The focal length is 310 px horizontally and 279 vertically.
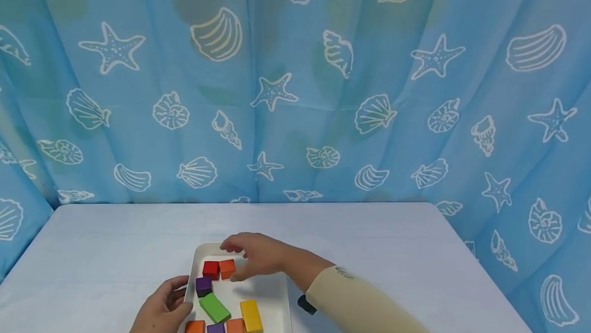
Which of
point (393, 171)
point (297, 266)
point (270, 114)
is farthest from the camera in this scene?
point (393, 171)

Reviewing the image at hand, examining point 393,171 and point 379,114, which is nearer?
point 379,114

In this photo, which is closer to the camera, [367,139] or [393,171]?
[367,139]

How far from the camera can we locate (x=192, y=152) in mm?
706

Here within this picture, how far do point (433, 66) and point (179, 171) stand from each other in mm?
603

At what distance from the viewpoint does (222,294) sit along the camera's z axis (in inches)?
22.31

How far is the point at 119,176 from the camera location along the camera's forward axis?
0.705 meters

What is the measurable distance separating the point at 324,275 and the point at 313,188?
1.239 ft

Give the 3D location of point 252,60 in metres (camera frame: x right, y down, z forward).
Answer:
(-0.079, -0.212, 0.573)

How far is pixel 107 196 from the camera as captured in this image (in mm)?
736

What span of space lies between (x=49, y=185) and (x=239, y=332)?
0.602 metres

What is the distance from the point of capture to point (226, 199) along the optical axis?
0.813m

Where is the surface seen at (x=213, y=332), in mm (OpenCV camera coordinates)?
(-141, 315, 501)

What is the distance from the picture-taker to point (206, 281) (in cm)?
57.4

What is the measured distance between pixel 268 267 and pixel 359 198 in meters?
0.416

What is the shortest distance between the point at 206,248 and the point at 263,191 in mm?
236

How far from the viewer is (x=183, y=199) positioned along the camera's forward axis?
2.577 feet

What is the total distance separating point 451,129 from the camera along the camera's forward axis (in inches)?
30.57

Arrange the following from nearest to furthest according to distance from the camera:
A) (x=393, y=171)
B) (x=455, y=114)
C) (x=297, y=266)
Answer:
(x=297, y=266), (x=455, y=114), (x=393, y=171)

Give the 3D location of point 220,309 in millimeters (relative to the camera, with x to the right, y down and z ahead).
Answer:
(-136, 288, 537)

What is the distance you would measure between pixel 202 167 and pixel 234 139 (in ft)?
0.394

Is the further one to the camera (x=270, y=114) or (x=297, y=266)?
(x=270, y=114)

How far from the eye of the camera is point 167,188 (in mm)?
752
